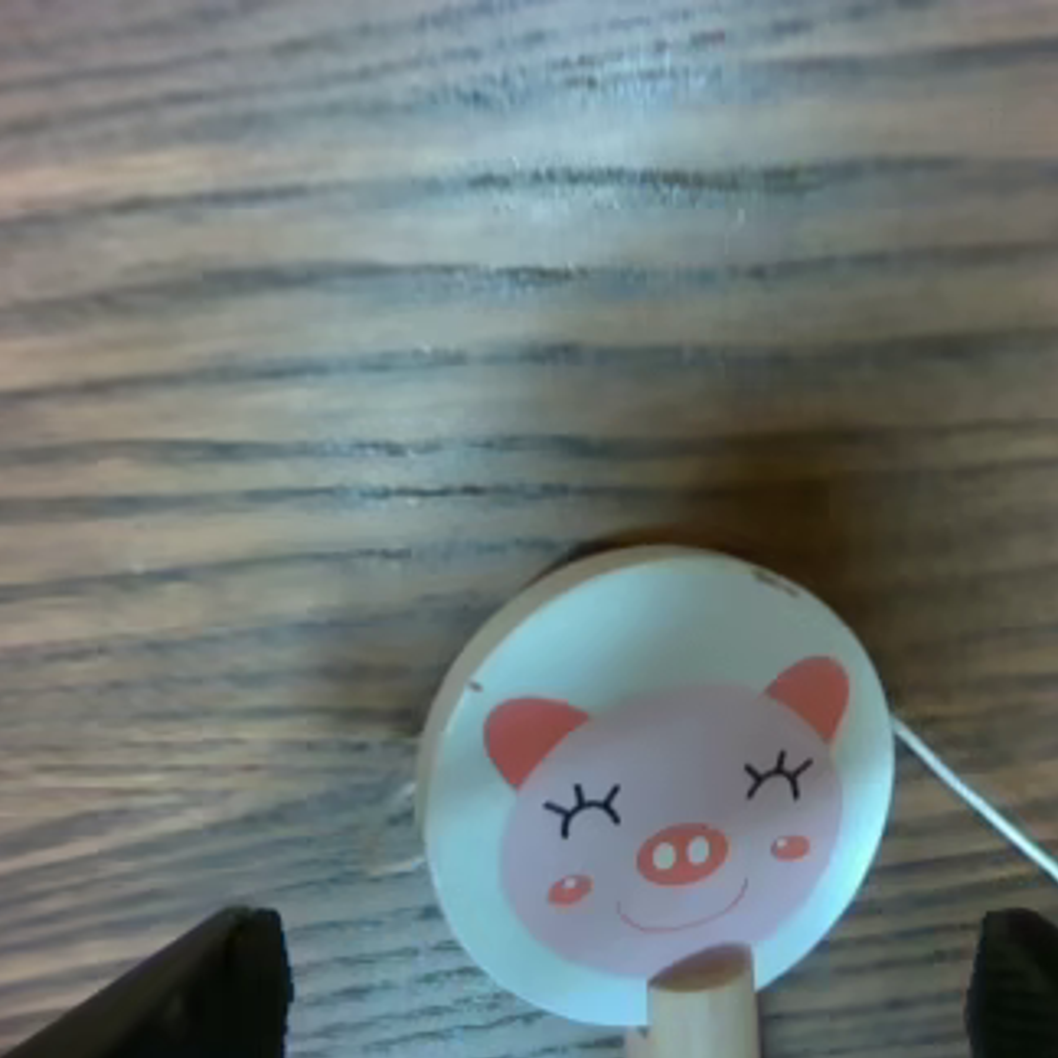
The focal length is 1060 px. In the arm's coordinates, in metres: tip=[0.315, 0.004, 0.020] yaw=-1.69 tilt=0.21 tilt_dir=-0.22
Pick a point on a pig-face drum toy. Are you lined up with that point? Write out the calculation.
Pig-face drum toy: pixel (746, 804)
Where the gripper would land: (607, 907)
Offset right in the image: about 0.013 m
Offset up in the image: about 0.010 m
Image right, in the arm's axes = (cos(yaw), sin(yaw)) = (cos(-1.69), sin(-1.69)) = (-0.119, -0.993)
Image up, in the arm's axes = (-sin(yaw), cos(yaw)) = (0.993, -0.119)
Move = offset right * image right + offset up * image up = 0.013 * (-0.119, -0.993) + 0.010 * (0.993, -0.119) = (0.008, -0.014) m
New position = tip + move = (0.315, 0.004) + (0.008, -0.014) = (0.323, -0.010) m
Length of the move = sqrt(0.008^2 + (-0.014)^2) = 0.016 m
Lined up (within 0.02 m)? 0.016 < 0.02, so yes
